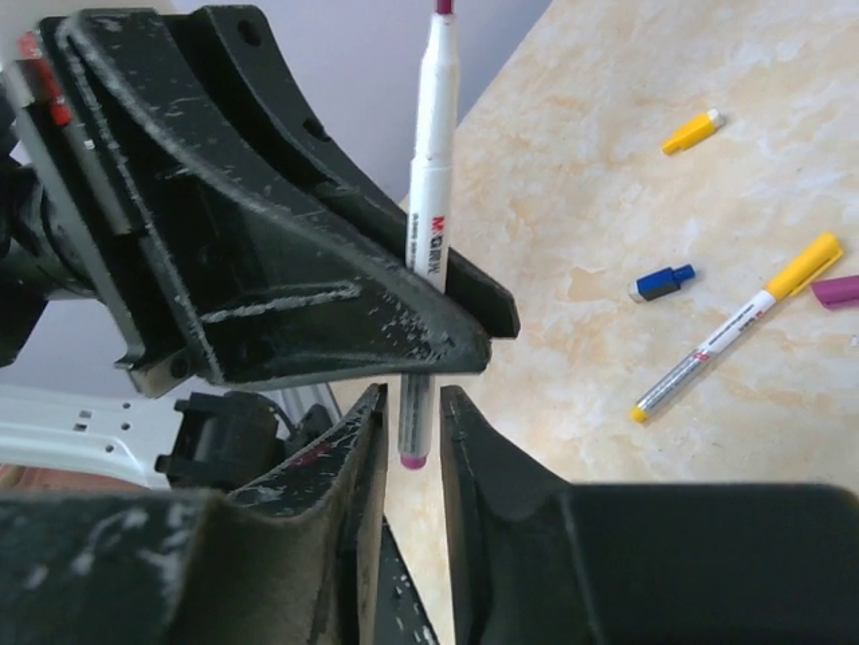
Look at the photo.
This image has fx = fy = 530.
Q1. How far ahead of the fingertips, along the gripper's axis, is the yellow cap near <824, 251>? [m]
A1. Approx. 0.122 m.

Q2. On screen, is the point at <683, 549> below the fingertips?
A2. Yes.

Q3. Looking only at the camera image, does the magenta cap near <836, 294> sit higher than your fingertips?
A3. Yes.

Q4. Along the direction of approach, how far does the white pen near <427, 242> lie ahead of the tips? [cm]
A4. The white pen near <427, 242> is 1.4 cm ahead.

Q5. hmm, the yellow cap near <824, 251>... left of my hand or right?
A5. Right.

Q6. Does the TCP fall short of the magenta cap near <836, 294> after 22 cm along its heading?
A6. No

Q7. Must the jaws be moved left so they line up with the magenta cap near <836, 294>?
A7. No

